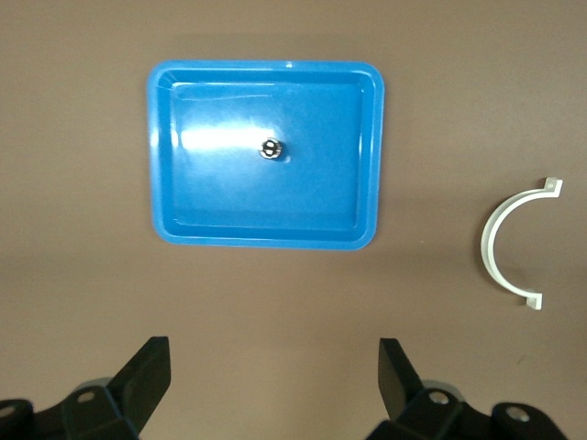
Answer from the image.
[request] hey, quick one: which side does the white curved clip need to scoot toward to be centred horizontally in the picture?
[reply] left
[request] Given that the white curved clip won't move, must the blue tray at column 221, row 192 go left or right to reach it?
[reply] right
[request] Can you confirm whether the blue tray at column 221, row 192 is wider than 0.19 m? Return a boolean.
[reply] true
